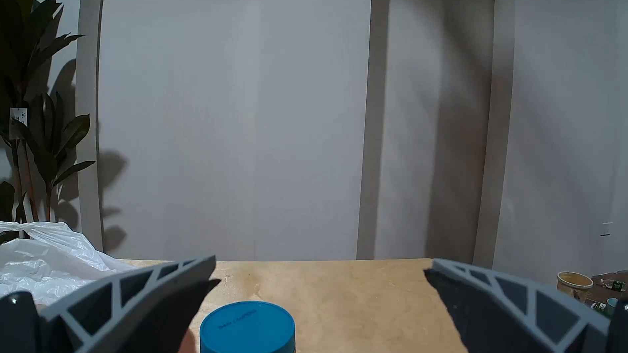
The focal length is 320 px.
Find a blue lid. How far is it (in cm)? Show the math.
Pixel: (246, 336)
Endpoints: (200, 341), (294, 339)
Apparent size = sqrt((294 - 200)**2 + (341 - 339)**2) = 94 px
True size ~ 7.0 cm
Distance from the camera = focal length * true size / apparent size = 320 * 7.0 / 94 = 23.8 cm
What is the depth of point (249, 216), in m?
1.673
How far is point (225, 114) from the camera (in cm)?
158.8
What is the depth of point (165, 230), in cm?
161.6
